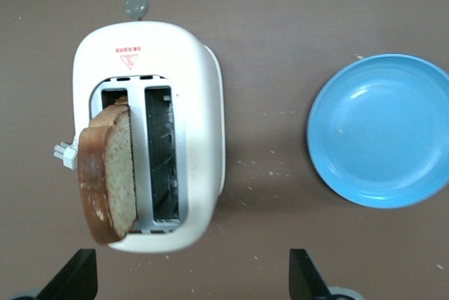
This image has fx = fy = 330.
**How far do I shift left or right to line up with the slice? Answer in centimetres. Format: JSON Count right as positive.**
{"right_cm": -6.9}

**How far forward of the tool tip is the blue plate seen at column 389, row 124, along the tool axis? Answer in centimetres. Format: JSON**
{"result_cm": 27.3}

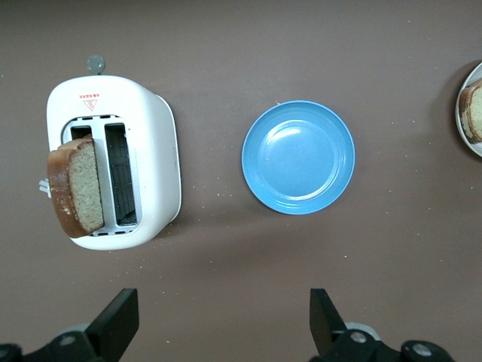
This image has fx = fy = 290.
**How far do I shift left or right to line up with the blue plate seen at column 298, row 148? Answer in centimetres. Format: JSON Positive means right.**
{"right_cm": 10.8}

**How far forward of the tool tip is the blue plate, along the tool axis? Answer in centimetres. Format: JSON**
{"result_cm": 37.0}

